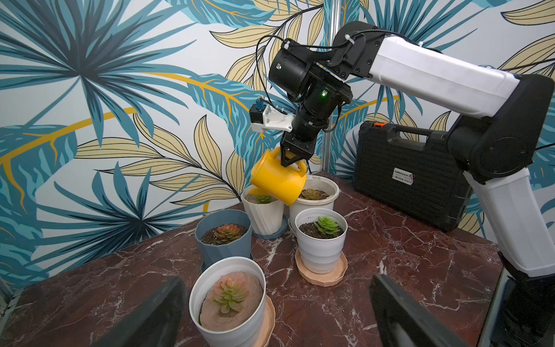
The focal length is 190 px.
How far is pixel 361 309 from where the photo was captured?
1.379ft

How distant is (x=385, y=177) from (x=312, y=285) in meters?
0.480

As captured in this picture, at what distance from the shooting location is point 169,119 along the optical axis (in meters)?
0.607

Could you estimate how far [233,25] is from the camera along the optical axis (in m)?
0.649

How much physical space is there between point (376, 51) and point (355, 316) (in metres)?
0.466

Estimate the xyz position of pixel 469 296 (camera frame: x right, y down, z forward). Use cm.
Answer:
(43.6, 26.4, 43.9)

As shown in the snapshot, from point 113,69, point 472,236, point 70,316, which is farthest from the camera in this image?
point 472,236

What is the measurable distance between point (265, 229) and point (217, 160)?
12.36 inches

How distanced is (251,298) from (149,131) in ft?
1.724

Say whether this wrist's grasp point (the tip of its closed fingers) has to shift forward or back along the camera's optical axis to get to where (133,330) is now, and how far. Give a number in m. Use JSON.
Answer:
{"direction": "back", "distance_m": 0.032}

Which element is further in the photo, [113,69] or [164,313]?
[113,69]

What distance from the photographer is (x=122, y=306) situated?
437 mm

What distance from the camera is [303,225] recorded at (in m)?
0.537

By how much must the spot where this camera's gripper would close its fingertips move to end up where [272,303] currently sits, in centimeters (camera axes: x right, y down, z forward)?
(-1.1, 22.5, 34.3)

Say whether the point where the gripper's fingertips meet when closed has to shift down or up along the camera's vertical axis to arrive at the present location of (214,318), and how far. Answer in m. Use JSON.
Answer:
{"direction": "down", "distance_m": 0.178}

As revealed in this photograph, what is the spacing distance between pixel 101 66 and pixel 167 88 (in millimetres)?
148

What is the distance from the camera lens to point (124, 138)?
21.74 inches

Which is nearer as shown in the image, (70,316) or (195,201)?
(70,316)

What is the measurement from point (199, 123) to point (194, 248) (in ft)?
1.251

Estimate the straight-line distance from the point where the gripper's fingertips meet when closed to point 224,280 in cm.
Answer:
32.4

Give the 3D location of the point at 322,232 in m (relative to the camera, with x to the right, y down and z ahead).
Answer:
(0.116, 0.143, 0.499)

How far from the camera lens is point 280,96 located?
2.751ft

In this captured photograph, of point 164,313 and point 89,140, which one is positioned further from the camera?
point 89,140

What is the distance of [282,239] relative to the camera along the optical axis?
2.018 ft

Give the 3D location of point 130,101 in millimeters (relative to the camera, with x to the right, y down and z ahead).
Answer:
(-408, -185, 538)

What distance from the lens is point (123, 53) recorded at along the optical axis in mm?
504

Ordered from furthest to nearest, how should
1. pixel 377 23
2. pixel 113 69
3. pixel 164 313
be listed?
pixel 377 23 > pixel 113 69 > pixel 164 313
